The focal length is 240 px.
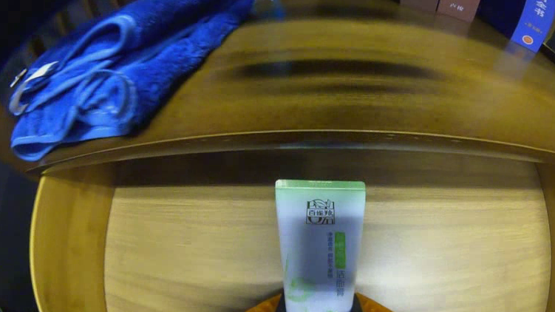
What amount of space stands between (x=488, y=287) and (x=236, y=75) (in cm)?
25.6

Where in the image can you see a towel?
(131,54)

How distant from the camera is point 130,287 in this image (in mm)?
184

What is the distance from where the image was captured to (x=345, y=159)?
7.97 inches

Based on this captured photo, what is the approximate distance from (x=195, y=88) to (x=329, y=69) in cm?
6.1

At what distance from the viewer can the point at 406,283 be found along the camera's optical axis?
5.49 inches

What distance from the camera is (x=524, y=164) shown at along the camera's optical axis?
16.0 centimetres

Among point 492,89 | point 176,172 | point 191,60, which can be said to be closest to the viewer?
point 492,89

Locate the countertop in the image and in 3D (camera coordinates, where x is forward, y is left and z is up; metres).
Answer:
[360,91], at (0.088, -0.030, 0.030)

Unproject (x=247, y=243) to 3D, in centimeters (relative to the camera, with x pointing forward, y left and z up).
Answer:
(18.4, 2.6, -8.0)

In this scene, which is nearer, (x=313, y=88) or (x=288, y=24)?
(x=313, y=88)

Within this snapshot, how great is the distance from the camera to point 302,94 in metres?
0.09

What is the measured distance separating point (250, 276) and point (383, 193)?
0.438 ft

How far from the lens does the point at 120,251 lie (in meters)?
0.21

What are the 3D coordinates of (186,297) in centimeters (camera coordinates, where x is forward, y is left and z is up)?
(17.0, 8.9, -13.6)

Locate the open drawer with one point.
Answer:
[65,253]

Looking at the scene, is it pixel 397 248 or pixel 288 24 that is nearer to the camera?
pixel 288 24

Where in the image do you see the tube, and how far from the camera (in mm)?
(319, 261), 98 mm

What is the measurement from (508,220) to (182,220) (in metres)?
0.31

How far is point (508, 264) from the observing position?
119 mm

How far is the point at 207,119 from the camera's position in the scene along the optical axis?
95 millimetres
